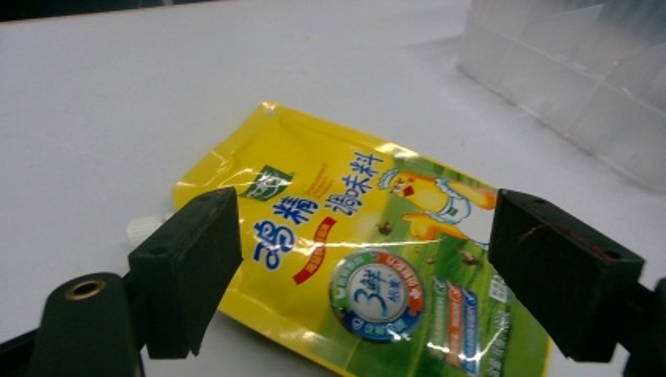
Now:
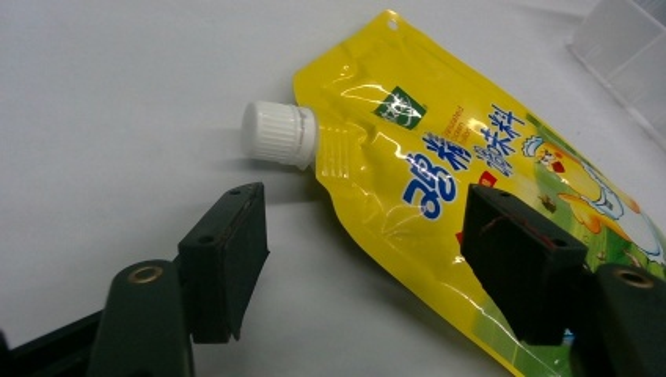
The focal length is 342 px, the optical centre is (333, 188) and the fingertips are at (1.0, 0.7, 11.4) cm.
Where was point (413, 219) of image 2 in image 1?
[260, 272]
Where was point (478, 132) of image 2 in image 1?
[340, 181]
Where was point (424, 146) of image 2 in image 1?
[272, 212]
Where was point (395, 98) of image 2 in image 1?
[263, 175]
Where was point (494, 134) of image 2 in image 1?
[354, 178]
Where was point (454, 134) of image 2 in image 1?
[317, 189]
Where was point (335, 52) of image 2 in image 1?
[212, 154]
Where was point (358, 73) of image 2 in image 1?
[234, 164]
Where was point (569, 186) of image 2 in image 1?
[416, 205]
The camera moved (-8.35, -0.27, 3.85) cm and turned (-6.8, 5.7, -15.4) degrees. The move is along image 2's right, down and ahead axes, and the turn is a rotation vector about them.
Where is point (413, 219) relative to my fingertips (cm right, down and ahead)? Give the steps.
Same point in image 1: (260, 272)
Lens distortion: small
Corrected for the turn = (260, 272) rotated by (6.8, -5.7, 15.4) degrees = (211, 205)
Disparity in x = 211 - 413 = -202 px
Pixels from centre = 211 - 333 = -122 px
Depth = (focal length · move right - pixels from centre · move ahead) / disparity = (342 · (-8.35) - (-122) · 3.85) / (-202) = (-2855.7 - (-469.7)) / (-202) = -2386 / (-202) = 11.8 cm
Right of the camera = (x - centre x) · depth / focal length = (413 - 333) · 11.8 / 342 = 2.8 cm
Down from the camera = (y - centre y) · depth / focal length = (219 - 188) · 11.8 / 342 = 1.1 cm
From the fingertips = (right, down, depth) - fingertips = (2.8, 1.1, 11.8) - (1.0, 0.7, 11.4) = (1.8, 0.4, 0.4) cm
Would closing now pinch that exact spot? yes
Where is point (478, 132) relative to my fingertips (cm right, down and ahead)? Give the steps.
Same point in image 1: (340, 181)
Lens distortion: small
Corrected for the turn = (340, 181) rotated by (6.8, -5.7, 15.4) degrees = (313, 138)
Disparity in x = 313 - 478 = -165 px
Pixels from centre = 313 - 333 = -20 px
Depth = (focal length · move right - pixels from centre · move ahead) / disparity = (342 · (-8.35) - (-20) · 3.85) / (-165) = (-2855.7 - (-77)) / (-165) = -2778.7 / (-165) = 16.8 cm
Right of the camera = (x - centre x) · depth / focal length = (478 - 333) · 16.8 / 342 = 7.1 cm
Down from the camera = (y - centre y) · depth / focal length = (132 - 188) · 16.8 / 342 = -2.8 cm
From the fingertips = (right, down, depth) - fingertips = (7.1, -2.8, 16.8) - (1.0, 0.7, 11.4) = (6.1, -3.5, 5.4) cm
Would closing now pinch that exact spot? no
